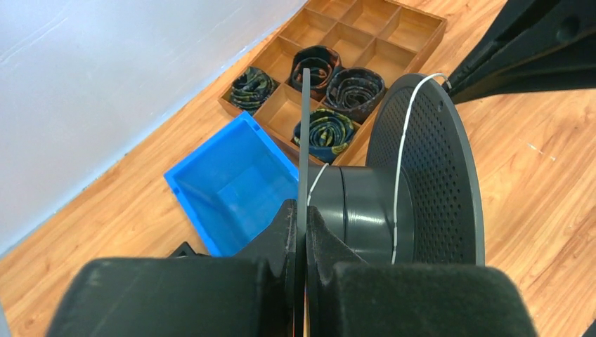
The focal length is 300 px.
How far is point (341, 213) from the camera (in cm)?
16.8
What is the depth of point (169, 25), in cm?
51.7
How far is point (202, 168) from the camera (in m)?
0.461
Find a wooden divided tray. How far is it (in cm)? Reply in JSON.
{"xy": [384, 35], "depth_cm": 56.4}
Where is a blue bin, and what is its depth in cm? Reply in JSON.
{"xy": [232, 182], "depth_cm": 53.1}
